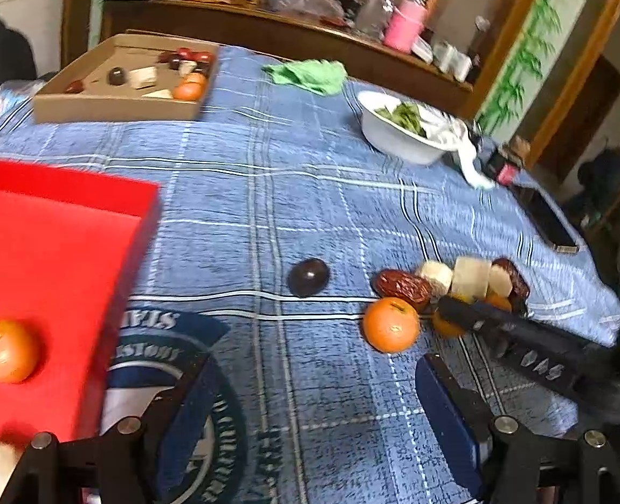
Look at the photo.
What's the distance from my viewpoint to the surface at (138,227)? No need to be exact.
~0.18 metres
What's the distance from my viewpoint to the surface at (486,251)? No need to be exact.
~0.34 metres
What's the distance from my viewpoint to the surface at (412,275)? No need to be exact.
~0.23 metres
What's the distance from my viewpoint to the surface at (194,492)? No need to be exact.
~0.12 metres
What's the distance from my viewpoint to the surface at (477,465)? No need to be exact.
~0.06 metres
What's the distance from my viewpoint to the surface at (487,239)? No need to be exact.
~0.35 metres
